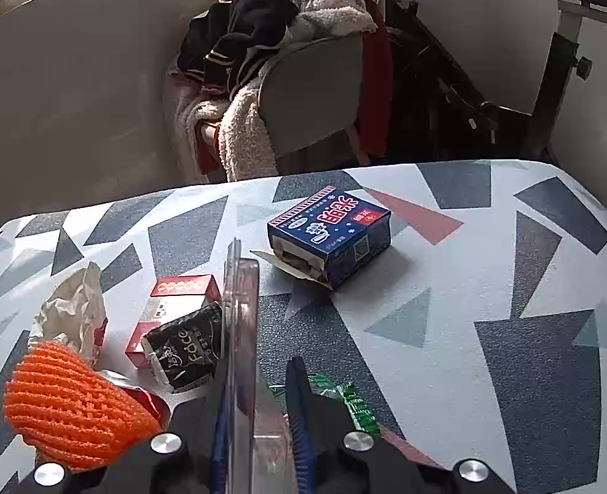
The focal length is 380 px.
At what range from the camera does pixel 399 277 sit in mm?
322

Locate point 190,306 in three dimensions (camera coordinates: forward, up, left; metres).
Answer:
(0.297, -0.048, 0.092)

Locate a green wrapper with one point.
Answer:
[351,402]

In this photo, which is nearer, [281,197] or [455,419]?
[455,419]

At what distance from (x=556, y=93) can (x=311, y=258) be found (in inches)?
31.39

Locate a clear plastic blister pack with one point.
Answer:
(244, 377)

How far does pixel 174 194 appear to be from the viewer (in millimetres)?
521

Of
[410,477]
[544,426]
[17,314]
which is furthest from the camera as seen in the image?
[17,314]

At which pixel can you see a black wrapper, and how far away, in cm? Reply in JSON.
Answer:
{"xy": [188, 348], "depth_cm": 25.1}

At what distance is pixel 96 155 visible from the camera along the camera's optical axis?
1.093 m

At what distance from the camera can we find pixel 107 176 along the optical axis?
1146 millimetres

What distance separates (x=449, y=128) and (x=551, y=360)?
3.134ft

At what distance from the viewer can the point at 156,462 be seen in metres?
0.064

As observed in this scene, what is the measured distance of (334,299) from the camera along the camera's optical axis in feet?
1.027

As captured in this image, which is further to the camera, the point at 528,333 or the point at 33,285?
the point at 33,285

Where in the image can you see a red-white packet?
(173, 308)

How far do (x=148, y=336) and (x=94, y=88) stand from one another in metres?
1.073

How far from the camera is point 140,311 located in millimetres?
334

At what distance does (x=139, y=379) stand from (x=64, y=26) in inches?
44.05

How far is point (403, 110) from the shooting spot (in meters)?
1.052

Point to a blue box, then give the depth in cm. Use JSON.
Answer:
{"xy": [330, 237], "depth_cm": 31.3}

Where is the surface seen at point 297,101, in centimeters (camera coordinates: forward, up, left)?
(77.6, 31.4, 0.8)
